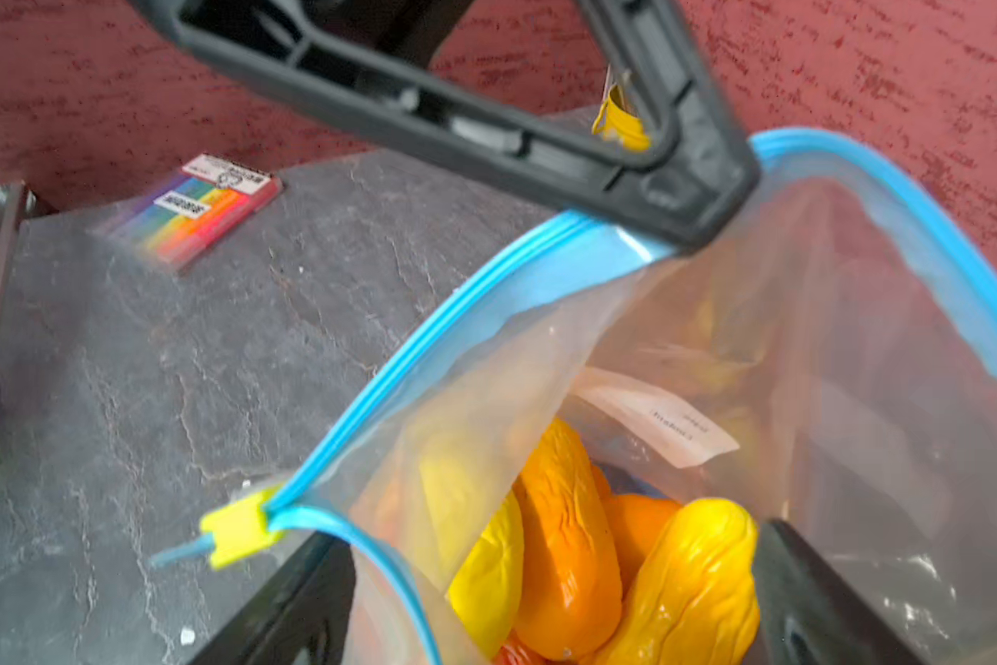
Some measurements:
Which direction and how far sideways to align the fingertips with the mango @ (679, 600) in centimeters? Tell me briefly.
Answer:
4.8 centimetres right or so.
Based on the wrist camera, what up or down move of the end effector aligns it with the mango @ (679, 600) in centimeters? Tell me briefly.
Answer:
11.3 centimetres down in the wrist view.
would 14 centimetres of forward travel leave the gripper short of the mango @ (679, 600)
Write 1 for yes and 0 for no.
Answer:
0
